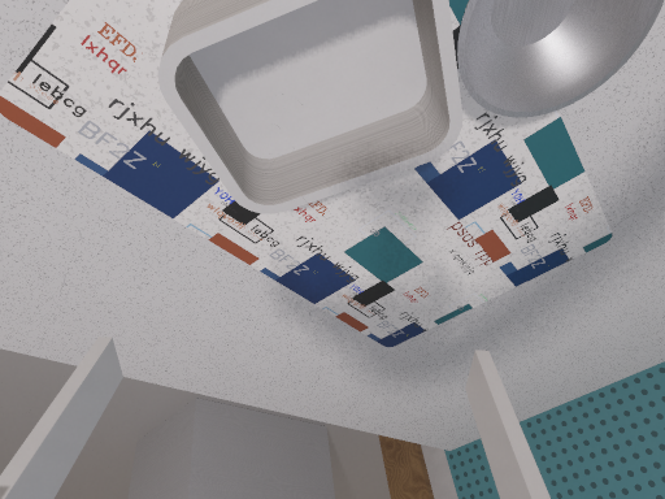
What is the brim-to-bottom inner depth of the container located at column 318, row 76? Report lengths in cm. 4.8
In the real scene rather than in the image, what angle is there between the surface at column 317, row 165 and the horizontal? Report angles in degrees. 90
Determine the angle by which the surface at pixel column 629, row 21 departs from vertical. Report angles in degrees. 34
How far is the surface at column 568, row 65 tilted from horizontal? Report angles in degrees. 49
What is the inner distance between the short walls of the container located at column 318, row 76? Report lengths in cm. 12.5
